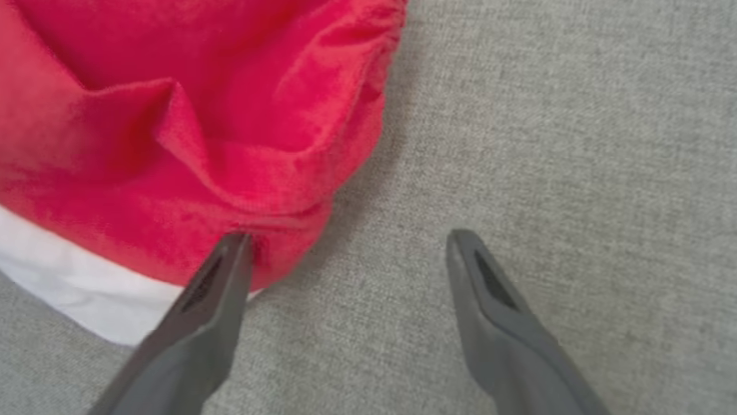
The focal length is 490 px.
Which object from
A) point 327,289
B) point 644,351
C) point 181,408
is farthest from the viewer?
point 327,289

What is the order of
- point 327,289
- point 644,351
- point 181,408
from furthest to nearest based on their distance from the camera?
1. point 327,289
2. point 644,351
3. point 181,408

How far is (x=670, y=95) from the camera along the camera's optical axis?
110 millimetres

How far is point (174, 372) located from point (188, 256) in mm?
37

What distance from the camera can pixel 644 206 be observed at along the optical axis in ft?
0.34

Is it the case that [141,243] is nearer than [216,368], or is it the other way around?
[216,368]

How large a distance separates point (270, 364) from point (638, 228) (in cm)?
8.8

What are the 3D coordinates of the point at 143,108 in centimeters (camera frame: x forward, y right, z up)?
(9.6, -4.5, 2.0)

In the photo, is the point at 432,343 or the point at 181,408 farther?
the point at 432,343

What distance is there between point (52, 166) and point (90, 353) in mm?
62

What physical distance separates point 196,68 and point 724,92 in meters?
0.12

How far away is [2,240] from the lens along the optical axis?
0.10 metres

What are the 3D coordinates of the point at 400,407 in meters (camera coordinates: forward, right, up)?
(0.107, 0.007, -0.043)

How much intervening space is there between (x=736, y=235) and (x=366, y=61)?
8.3 cm

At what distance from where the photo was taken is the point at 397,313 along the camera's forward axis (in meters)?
0.11

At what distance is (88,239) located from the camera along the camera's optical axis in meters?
0.10

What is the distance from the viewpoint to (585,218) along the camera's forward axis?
10.7 centimetres

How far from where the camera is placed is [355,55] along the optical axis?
101mm

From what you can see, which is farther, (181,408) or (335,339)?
(335,339)

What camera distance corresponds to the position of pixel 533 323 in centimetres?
8.0

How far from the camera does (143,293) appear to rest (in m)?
0.11

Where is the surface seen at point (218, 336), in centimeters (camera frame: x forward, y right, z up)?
(8.3, -2.6, -2.2)
